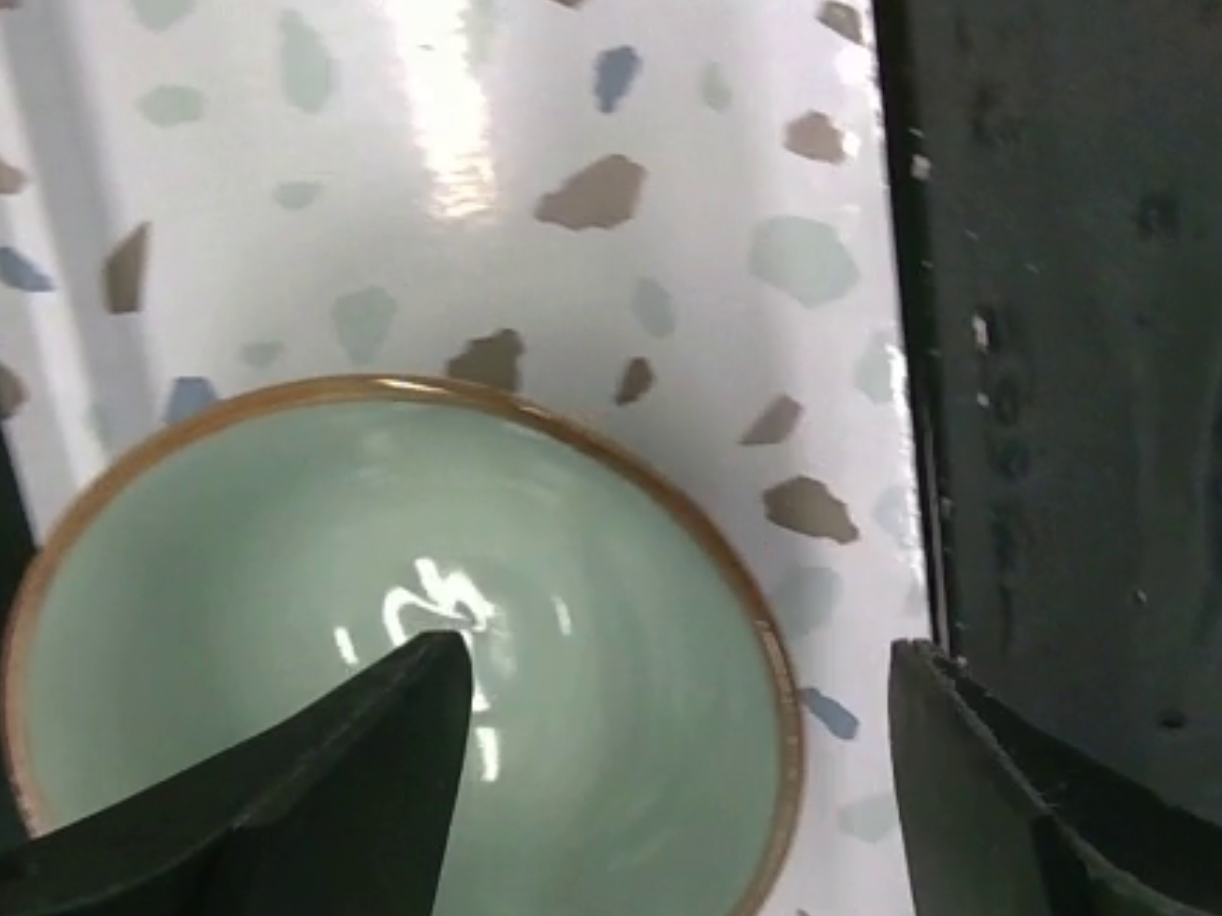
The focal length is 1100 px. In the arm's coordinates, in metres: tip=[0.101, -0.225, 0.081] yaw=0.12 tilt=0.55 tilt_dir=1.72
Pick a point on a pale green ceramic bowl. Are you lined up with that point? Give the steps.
Pale green ceramic bowl: pixel (310, 524)
Where the gripper would land: (698, 491)
Error right in the picture ≈ -0.062 m
Error up in the picture ≈ 0.007 m (measured parallel to the ground, though from here the point appears below the landing spot)
Picture right, in the arm's axes = (cos(yaw), sin(yaw)) = (cos(0.12), sin(0.12)) = (0.993, 0.120)
Picture up, in the arm's axes = (-sin(yaw), cos(yaw)) = (-0.120, 0.993)
Move = error right × picture right + error up × picture up = -0.062 × (0.993, 0.120) + 0.007 × (-0.120, 0.993) = (-0.062, 0.000) m
Goal = tip + move = (0.101, -0.225) + (-0.062, 0.000) = (0.039, -0.225) m
Distance to move = √((-0.062)² + 0.000²) = 0.062 m
Lined up (within 0.02 m)? 0.062 ≥ 0.02, so no
